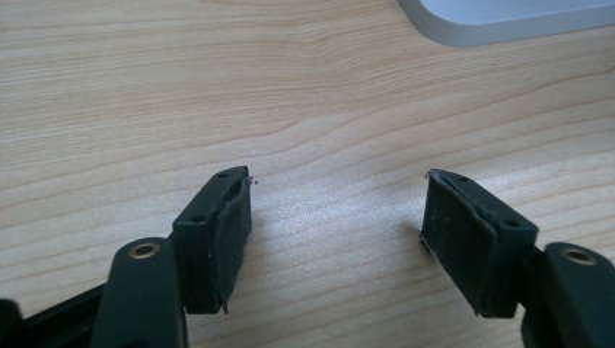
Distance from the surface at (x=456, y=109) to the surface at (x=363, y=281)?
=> 0.086 m
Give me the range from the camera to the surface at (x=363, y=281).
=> 0.101 m
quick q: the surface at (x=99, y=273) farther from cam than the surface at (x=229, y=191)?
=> yes
